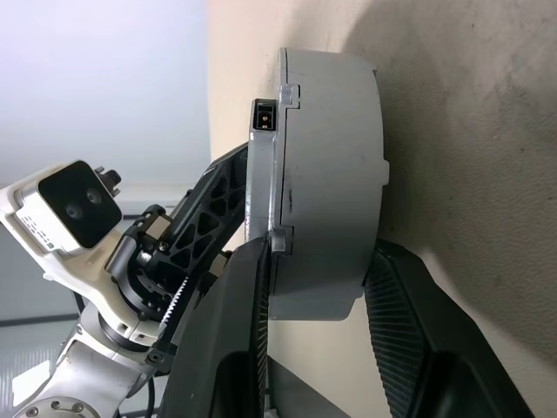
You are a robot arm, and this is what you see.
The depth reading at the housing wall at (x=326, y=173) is 8.1cm.
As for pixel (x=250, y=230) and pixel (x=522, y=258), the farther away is pixel (x=250, y=230).
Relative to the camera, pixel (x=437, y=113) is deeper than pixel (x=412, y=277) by 2.6cm.
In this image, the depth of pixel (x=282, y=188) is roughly 8.1cm.
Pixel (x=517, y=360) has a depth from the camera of 7.7cm.
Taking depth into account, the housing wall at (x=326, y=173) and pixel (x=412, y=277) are 2.9cm apart.
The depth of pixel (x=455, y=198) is 9.1cm.
